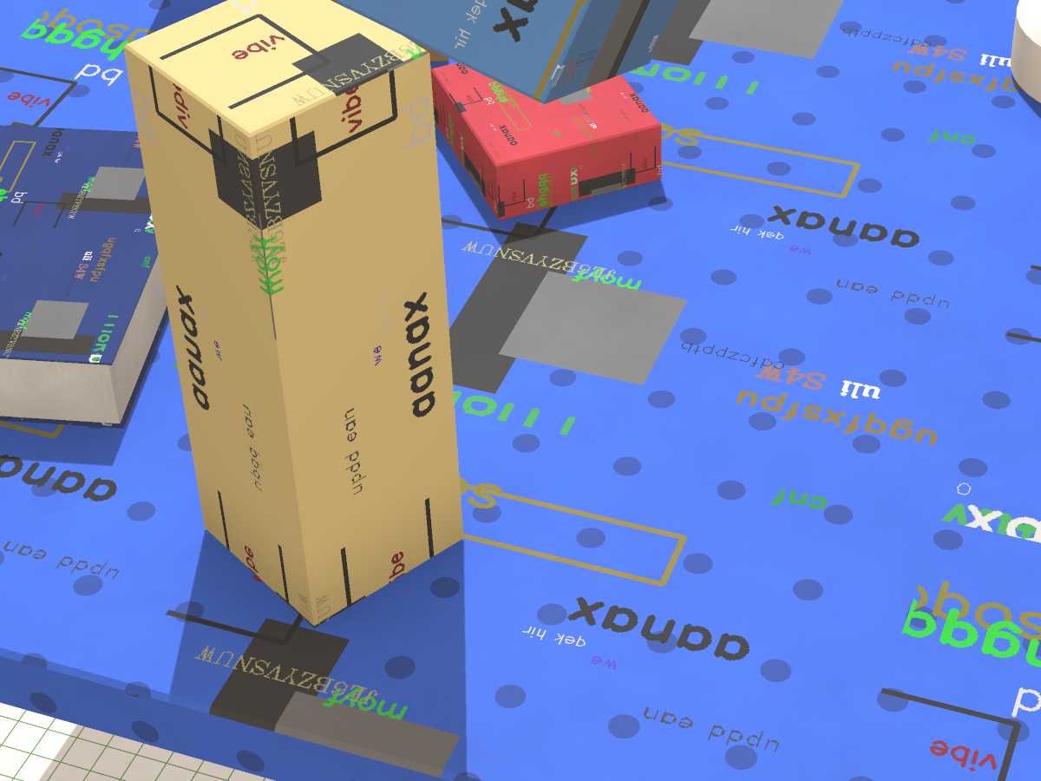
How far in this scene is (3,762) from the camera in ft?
5.67

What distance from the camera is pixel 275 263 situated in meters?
0.71

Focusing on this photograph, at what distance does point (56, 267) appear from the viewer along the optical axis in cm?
92.5

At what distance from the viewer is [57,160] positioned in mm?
982

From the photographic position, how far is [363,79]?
0.70m

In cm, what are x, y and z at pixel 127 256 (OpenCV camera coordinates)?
(-15.6, -5.3, 92.9)

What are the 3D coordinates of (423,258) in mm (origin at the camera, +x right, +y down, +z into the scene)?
(-31, -43, 757)

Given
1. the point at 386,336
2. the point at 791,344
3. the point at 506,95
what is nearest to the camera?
the point at 386,336

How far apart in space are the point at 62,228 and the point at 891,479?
34.6 centimetres

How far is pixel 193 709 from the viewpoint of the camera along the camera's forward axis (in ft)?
2.60

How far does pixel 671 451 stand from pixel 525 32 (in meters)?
0.37

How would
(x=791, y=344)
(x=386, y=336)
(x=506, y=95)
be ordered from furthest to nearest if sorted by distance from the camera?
(x=506, y=95) → (x=791, y=344) → (x=386, y=336)

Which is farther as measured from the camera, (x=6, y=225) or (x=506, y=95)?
(x=506, y=95)

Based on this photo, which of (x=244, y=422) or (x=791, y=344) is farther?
(x=791, y=344)

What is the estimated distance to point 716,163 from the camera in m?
1.02

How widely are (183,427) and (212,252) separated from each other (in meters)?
0.17

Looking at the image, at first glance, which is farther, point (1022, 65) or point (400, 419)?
point (1022, 65)

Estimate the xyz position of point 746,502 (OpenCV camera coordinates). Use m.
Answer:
(0.083, 0.041, 0.856)

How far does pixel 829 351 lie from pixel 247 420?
0.26 m

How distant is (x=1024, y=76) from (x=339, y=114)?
1.465 ft

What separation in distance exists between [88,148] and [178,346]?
0.723 ft

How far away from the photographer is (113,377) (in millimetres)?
888

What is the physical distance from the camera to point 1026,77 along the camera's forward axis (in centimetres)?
104.2
